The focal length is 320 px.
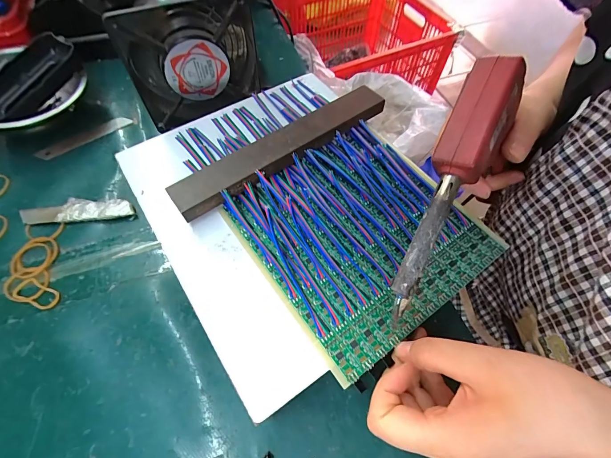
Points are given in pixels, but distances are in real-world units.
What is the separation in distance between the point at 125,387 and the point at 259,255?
13.2cm

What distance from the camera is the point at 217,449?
20.8cm

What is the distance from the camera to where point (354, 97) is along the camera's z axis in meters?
0.304

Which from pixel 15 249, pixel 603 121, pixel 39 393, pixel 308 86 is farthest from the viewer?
pixel 308 86

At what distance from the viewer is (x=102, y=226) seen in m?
0.289

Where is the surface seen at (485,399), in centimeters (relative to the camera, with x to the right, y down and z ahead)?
(9.1, 8.6, 16.0)

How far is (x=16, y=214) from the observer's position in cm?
29.0

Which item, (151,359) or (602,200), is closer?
(602,200)

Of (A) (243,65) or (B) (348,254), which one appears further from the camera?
(A) (243,65)

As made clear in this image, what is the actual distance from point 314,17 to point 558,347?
5.200 ft

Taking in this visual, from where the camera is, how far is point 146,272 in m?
0.266

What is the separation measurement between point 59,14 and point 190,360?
1.291ft

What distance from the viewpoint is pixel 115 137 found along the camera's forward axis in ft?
1.126

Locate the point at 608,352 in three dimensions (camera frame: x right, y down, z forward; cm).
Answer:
(16.0, 6.5, 16.7)

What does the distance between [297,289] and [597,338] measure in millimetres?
173

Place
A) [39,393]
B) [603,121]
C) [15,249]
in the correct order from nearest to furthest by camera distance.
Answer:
[603,121]
[39,393]
[15,249]

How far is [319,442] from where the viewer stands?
0.211 m

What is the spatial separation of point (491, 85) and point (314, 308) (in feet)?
0.593

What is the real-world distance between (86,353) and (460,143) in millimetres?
297

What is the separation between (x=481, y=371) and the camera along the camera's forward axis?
6.52 inches

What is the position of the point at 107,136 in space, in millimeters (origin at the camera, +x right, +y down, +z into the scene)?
(-214, -100, 343)

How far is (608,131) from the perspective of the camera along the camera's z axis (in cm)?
19.4
